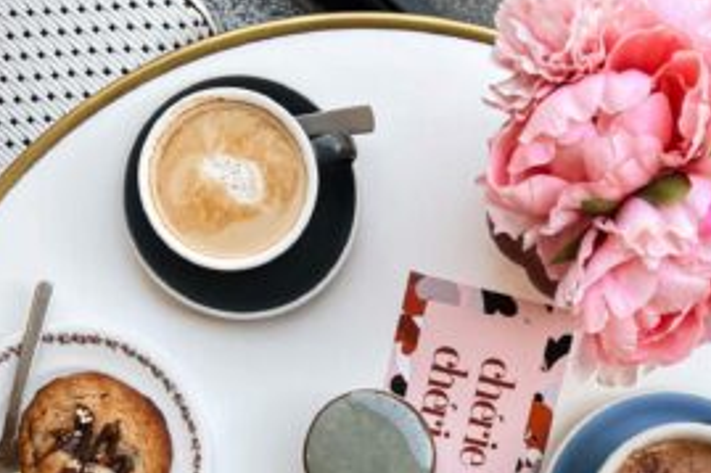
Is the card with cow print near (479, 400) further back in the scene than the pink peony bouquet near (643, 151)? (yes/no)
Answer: Yes
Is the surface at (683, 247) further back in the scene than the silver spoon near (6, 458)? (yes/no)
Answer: No
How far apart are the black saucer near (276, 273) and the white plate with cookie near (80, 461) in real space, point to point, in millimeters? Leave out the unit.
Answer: 161
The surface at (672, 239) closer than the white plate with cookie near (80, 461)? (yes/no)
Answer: Yes
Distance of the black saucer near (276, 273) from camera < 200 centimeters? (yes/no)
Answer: Yes
